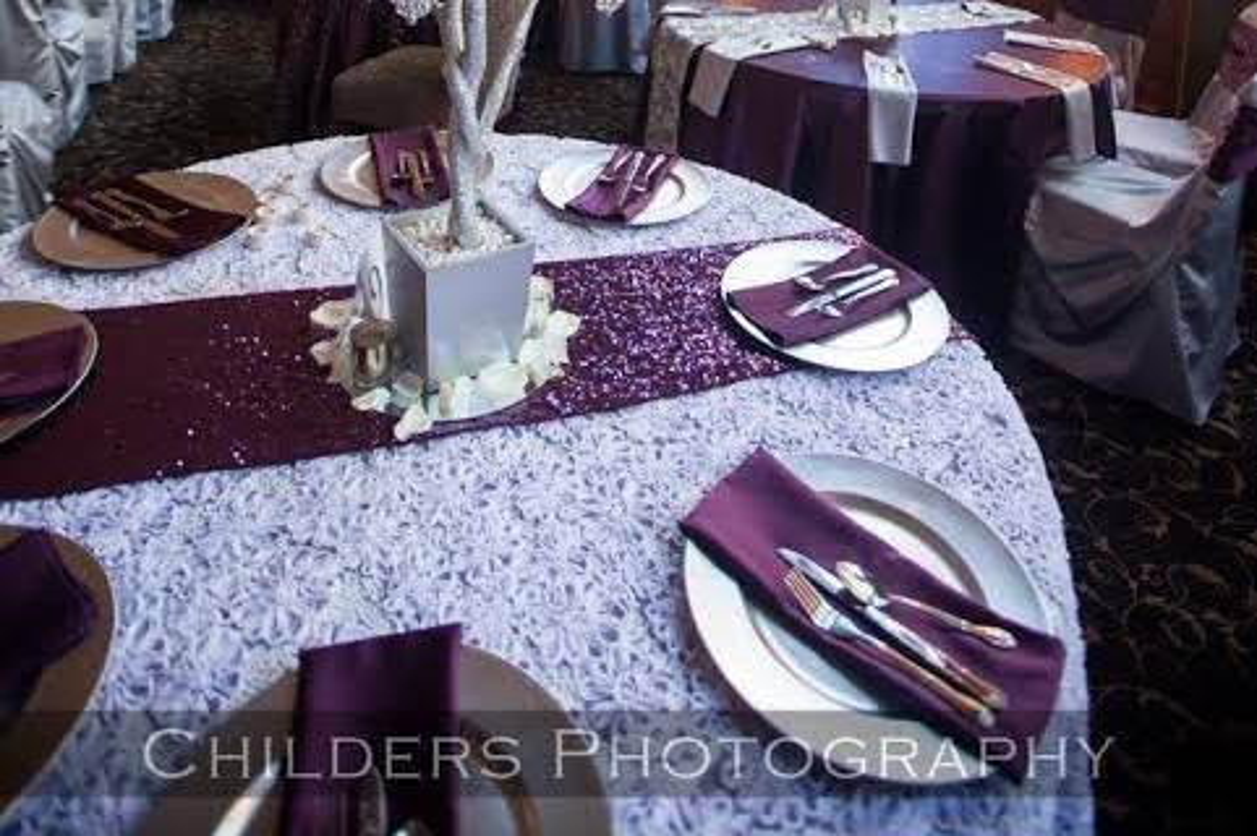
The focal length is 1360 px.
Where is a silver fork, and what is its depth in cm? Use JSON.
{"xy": [884, 649], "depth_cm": 100.2}
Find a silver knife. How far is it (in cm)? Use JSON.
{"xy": [892, 628], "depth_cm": 101.4}
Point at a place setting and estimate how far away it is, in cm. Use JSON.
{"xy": [871, 615], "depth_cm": 102.8}
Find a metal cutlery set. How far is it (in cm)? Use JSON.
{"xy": [895, 636], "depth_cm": 100.9}
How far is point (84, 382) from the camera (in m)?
1.236
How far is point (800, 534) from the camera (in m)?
1.105
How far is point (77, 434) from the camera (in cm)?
117.8
